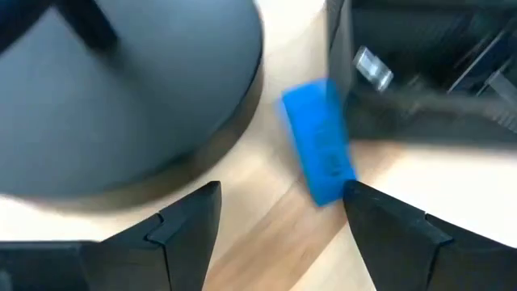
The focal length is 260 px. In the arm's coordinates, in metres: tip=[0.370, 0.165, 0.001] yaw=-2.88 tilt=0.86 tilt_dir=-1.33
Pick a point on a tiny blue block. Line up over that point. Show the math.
Tiny blue block: at (318, 152)
Going straight down, the gripper lands at: (284, 195)
Offset right in the picture ≈ 0.013 m
Offset up in the picture ≈ 0.012 m
Picture right, in the arm's axes = (cos(yaw), sin(yaw)) = (cos(-2.88), sin(-2.88)) = (-0.966, -0.259)
Picture up, in the arm's axes = (-sin(yaw), cos(yaw)) = (0.259, -0.966)
Move = offset right * picture right + offset up * picture up = 0.013 * (-0.966, -0.259) + 0.012 * (0.259, -0.966) = (-0.009, -0.015) m
New position = tip + move = (0.370, 0.165) + (-0.009, -0.015) = (0.361, 0.150) m
Distance to move = sqrt((-0.009)^2 + (-0.015)^2) = 0.017 m
Lined up to begin with (within 0.02 m)? 0.017 < 0.02, so yes
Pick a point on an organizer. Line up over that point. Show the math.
Organizer: at (420, 73)
Going straight down, the gripper lands at: (284, 195)
Offset right in the picture ≈ 0.062 m
Offset up in the picture ≈ 0.050 m
Picture right, in the arm's axes = (cos(yaw), sin(yaw)) = (cos(-2.88), sin(-2.88)) = (-0.966, -0.259)
Picture up, in the arm's axes = (-sin(yaw), cos(yaw)) = (0.259, -0.966)
Move = offset right * picture right + offset up * picture up = 0.062 * (-0.966, -0.259) + 0.050 * (0.259, -0.966) = (-0.047, -0.064) m
New position = tip + move = (0.370, 0.165) + (-0.047, -0.064) = (0.323, 0.101) m
Distance to move = sqrt((-0.047)^2 + (-0.064)^2) = 0.079 m
Lined up to begin with (within 0.02 m)? 0.079 >= 0.02, so no
